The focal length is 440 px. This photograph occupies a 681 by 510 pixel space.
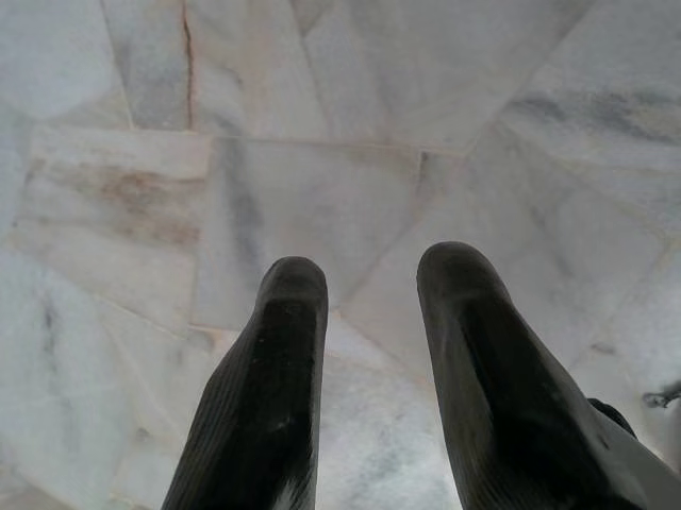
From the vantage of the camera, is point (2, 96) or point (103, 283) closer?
point (103, 283)

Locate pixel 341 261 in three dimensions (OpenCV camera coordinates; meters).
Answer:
(-0.005, 0.010, 0.659)

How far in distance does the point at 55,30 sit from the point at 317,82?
513 mm

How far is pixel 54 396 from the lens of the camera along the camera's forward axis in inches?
27.82

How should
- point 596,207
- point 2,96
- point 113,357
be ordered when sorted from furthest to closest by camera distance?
1. point 2,96
2. point 113,357
3. point 596,207

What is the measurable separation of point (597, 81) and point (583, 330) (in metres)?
0.370

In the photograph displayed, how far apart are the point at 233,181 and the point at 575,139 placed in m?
0.522

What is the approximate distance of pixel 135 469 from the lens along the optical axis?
67.9cm

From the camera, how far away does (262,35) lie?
70.2 centimetres

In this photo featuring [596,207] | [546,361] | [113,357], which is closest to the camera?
[546,361]

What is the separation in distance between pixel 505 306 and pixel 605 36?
75.6 centimetres

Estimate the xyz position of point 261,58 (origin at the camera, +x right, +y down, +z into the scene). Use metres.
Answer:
(-0.134, -0.319, 0.699)

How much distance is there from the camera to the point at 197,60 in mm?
715

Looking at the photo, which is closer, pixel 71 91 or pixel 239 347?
pixel 239 347

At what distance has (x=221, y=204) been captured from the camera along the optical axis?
0.690 meters

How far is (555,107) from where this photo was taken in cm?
64.2

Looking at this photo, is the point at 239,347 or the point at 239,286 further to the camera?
the point at 239,286

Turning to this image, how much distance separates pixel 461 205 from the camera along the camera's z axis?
64.4 cm

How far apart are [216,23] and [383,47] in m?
0.283

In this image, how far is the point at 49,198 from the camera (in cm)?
74.9

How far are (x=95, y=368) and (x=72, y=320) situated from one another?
3.50 inches

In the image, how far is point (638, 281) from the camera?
611 millimetres

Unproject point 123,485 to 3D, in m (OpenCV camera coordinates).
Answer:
(-0.347, 0.363, 0.680)
